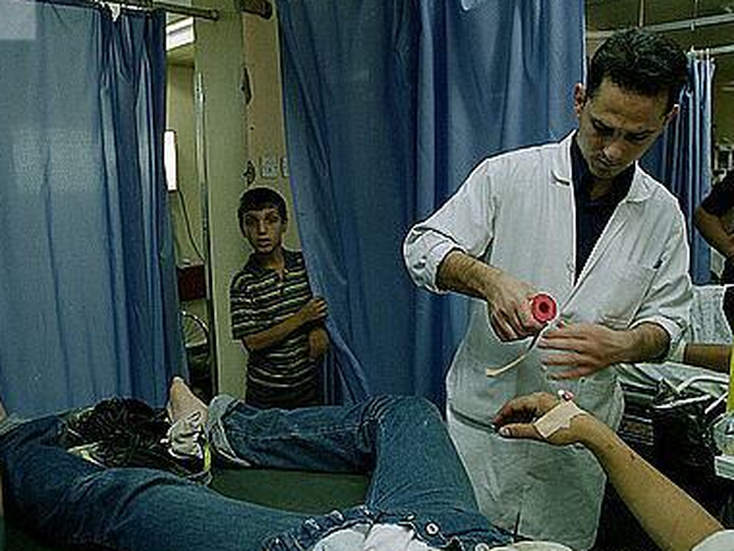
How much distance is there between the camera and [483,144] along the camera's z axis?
189 cm

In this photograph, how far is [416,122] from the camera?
1.98 metres

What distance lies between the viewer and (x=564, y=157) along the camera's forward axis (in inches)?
58.1

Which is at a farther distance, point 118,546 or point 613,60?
point 613,60

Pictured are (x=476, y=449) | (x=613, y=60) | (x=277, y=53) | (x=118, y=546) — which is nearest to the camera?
(x=118, y=546)

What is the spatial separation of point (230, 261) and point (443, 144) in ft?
4.56

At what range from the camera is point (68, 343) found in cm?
225

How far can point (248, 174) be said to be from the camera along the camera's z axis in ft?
9.28

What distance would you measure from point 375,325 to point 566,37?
3.56 ft

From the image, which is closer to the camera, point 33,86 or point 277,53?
point 33,86

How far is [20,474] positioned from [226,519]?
485mm

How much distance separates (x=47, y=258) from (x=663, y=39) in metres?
1.99

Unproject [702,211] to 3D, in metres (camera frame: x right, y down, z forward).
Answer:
(1.51, -0.28, 2.94)

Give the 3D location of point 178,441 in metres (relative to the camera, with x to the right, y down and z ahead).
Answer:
(-0.43, 0.38, 1.37)

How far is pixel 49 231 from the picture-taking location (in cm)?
217

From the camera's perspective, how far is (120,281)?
238 cm

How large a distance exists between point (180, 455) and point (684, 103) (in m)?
3.61

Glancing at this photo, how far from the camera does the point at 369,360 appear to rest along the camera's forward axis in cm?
227

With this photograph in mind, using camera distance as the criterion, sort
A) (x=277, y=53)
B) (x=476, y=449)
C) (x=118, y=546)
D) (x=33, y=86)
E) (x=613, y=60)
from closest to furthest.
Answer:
1. (x=118, y=546)
2. (x=613, y=60)
3. (x=476, y=449)
4. (x=33, y=86)
5. (x=277, y=53)

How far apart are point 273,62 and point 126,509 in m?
2.28

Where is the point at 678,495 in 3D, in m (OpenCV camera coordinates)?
(0.49, 0.35, 1.01)

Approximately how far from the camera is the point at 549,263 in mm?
1454

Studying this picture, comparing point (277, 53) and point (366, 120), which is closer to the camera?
point (366, 120)
